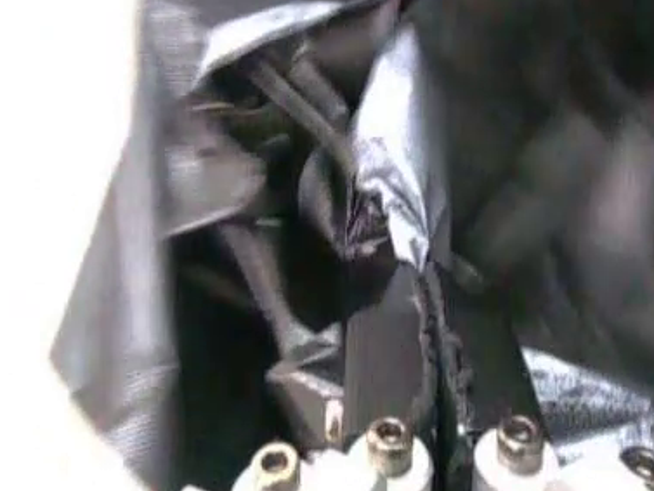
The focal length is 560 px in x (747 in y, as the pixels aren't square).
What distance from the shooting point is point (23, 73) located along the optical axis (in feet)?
0.73

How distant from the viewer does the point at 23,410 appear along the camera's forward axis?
203mm

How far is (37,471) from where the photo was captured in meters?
0.20

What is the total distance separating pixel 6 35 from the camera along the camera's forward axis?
8.81 inches

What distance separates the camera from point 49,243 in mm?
215

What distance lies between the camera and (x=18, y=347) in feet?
0.68
